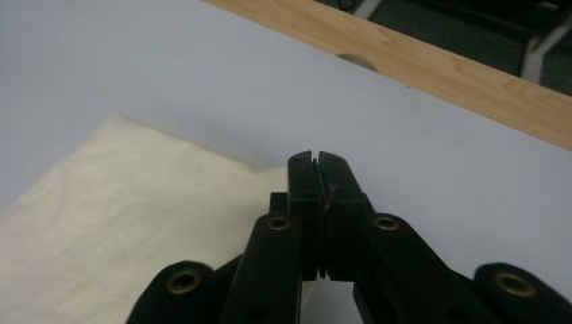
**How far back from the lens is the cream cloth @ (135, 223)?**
about 155 mm

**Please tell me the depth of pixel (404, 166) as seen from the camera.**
about 192 mm

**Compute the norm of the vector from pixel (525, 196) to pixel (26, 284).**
about 283 mm

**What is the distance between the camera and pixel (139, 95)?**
about 200 mm

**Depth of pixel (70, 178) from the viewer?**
about 164 mm

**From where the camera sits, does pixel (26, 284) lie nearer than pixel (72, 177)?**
yes

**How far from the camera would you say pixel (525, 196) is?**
about 188 mm

